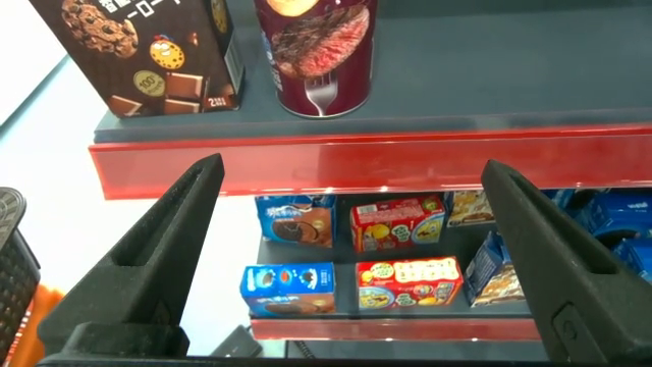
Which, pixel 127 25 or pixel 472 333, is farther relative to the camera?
pixel 472 333

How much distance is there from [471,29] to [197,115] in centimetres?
22.5

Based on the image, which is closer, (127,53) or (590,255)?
(590,255)

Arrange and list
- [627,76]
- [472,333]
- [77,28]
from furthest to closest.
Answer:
[472,333], [627,76], [77,28]

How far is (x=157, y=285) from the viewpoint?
7.9 centimetres

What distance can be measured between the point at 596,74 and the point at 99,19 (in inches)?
12.26

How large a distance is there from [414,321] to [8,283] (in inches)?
19.42

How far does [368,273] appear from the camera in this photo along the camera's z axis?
48.9cm

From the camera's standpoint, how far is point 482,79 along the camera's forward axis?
22.9cm

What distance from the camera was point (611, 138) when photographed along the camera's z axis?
19.7 centimetres

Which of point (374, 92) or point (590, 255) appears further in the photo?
point (374, 92)

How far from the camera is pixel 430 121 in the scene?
0.209 metres

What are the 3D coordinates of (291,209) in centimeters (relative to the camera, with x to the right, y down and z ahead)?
(-5.5, 3.8, 55.7)

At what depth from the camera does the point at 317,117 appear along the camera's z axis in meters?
0.212

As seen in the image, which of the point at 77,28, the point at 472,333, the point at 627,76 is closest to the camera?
the point at 77,28

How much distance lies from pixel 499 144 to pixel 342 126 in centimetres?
9.8

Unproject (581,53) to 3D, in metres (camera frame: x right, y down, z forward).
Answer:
(0.190, -0.099, 0.242)

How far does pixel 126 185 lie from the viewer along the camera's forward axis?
0.230 m

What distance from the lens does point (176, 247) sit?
8.9 centimetres

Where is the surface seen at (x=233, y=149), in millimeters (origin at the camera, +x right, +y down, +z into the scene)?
(-58, -24, 211)

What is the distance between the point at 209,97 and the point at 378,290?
37.7 cm

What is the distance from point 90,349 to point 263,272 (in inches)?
17.83

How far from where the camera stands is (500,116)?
20.6 centimetres
